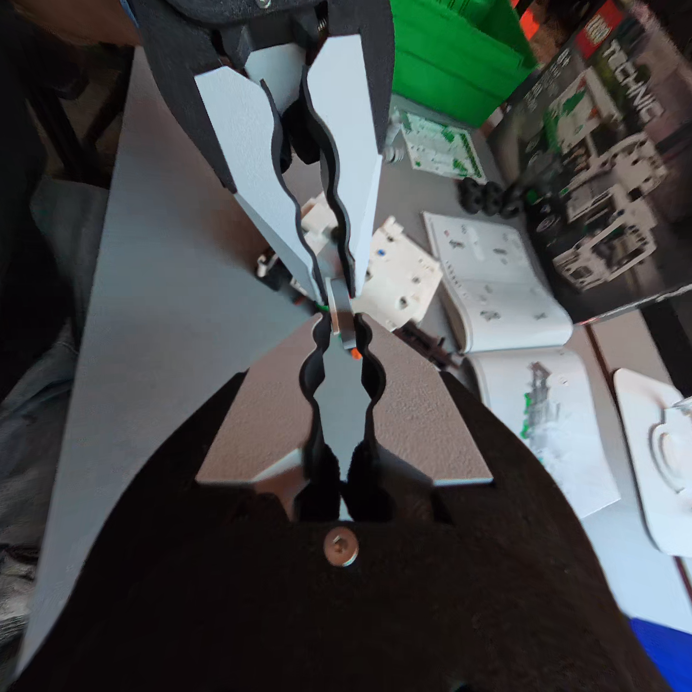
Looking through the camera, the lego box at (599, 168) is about 366 millimetres away.
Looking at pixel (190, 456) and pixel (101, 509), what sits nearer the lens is pixel (190, 456).
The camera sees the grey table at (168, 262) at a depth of 236 millimetres.
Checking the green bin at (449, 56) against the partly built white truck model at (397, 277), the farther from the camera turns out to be the green bin.
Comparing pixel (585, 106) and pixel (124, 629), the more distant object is pixel (585, 106).
